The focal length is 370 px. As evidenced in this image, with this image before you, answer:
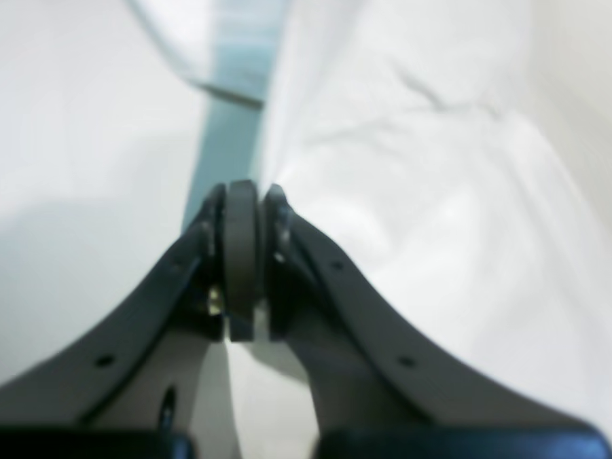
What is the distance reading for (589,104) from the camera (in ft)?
0.724

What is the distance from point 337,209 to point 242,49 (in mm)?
83

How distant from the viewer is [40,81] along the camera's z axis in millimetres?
147

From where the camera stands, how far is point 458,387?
54 millimetres

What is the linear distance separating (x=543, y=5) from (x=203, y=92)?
0.670 ft

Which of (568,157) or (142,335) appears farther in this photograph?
(568,157)

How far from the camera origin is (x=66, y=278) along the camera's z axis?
0.455 feet

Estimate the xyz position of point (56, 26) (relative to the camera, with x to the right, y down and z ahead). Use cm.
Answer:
(-10.8, -8.8, 15.2)

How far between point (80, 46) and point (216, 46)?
0.058 m

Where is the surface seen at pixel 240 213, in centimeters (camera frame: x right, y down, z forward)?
(-1.8, -0.4, 10.0)

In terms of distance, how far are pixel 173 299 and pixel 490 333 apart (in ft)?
0.515

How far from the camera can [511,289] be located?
182 millimetres

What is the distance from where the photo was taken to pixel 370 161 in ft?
0.561

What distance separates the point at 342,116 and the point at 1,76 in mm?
145

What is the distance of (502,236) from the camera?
0.183 m

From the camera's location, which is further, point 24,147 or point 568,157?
point 568,157

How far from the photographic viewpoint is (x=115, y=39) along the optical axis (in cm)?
15.7

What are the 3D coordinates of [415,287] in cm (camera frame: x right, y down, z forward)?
(4.8, 2.6, 17.1)

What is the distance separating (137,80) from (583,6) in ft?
0.850

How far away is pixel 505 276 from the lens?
18.1cm

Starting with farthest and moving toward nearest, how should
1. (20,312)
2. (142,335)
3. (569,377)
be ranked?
(569,377) > (20,312) > (142,335)

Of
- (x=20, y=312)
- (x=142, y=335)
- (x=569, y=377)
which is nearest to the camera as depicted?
(x=142, y=335)
